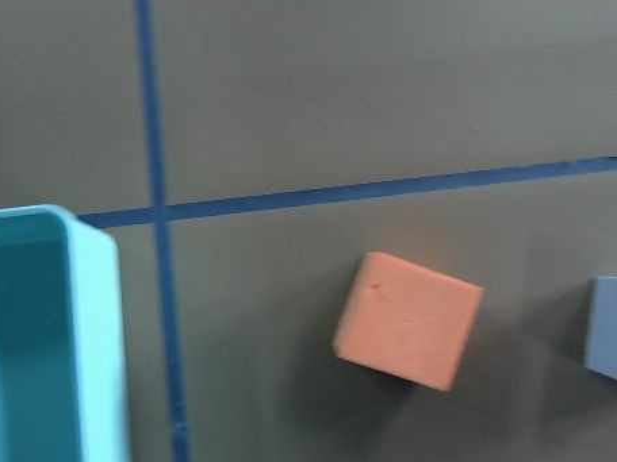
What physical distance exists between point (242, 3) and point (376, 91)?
104 mm

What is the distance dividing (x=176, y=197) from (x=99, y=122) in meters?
0.069

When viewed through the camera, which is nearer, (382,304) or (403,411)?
(382,304)

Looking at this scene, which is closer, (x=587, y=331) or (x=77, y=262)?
(x=77, y=262)

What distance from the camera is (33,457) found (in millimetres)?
392

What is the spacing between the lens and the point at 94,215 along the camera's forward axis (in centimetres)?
40.1

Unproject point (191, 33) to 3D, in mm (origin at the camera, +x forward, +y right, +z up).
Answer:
(407, -75, 128)

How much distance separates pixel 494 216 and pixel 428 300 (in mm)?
95

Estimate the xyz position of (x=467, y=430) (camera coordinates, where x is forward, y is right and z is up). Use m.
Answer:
(0.402, 0.102, -0.128)

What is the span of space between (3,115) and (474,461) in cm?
37.2

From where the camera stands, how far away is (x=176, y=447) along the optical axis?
1.303 feet

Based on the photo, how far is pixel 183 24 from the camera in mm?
407

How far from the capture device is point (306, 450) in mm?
399

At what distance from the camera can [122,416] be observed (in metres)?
0.381

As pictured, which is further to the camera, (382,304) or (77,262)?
(382,304)

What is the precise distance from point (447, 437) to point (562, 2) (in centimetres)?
29.5

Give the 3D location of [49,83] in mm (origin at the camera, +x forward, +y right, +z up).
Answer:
(403, -165, 94)

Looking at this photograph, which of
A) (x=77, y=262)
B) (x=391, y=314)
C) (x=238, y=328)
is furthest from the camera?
(x=238, y=328)

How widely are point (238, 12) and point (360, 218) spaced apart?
15.5 cm

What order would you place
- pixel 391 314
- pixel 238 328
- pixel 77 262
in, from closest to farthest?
pixel 77 262 → pixel 391 314 → pixel 238 328

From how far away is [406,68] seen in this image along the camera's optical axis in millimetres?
410

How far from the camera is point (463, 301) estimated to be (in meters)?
0.347

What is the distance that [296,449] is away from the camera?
0.399 metres
